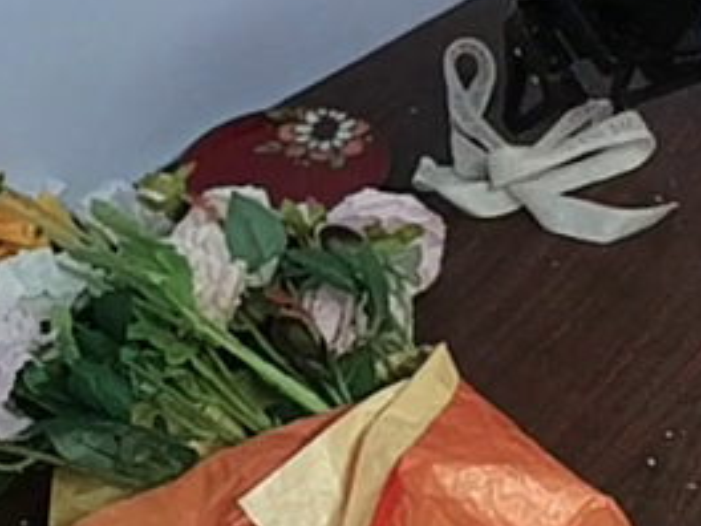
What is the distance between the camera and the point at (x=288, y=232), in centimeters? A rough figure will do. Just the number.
55

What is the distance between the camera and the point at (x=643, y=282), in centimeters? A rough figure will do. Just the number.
55

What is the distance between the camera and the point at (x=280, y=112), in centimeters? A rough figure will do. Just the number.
70

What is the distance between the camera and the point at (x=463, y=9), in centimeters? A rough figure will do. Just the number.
87

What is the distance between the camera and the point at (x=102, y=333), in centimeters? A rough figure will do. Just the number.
48

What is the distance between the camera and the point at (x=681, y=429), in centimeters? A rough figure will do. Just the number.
46

